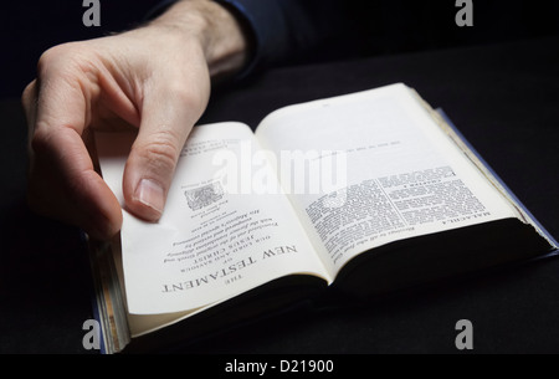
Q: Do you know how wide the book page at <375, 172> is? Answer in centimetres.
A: The book page at <375, 172> is approximately 11 centimetres in width.
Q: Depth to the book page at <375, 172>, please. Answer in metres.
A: Looking through the camera, the book page at <375, 172> is about 0.43 metres away.
